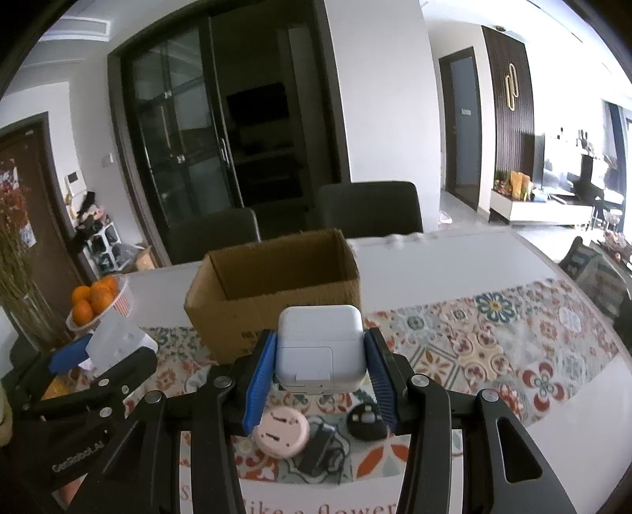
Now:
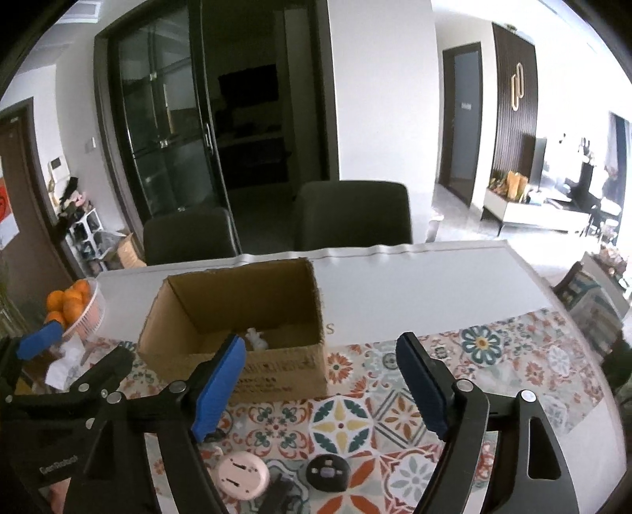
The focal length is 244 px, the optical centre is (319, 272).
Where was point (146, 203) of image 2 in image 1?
[164, 217]
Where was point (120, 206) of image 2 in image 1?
[138, 219]
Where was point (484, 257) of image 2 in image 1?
[490, 240]
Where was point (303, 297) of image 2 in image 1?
[333, 268]
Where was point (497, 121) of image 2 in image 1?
[496, 124]
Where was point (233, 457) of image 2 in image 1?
[273, 411]
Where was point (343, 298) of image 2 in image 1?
[366, 276]
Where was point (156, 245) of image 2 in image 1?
[179, 248]
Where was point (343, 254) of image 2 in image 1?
[362, 243]
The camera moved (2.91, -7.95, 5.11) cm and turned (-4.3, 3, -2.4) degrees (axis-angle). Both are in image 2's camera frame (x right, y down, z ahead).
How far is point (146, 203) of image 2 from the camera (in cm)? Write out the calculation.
Match in image 1: (164, 217)
Lens distortion: too large to triangulate
Estimated depth ≈ 142.3 cm
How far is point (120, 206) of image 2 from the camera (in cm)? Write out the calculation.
Match in image 1: (138, 219)
Lens distortion: too large to triangulate
Estimated depth ≈ 130.4 cm
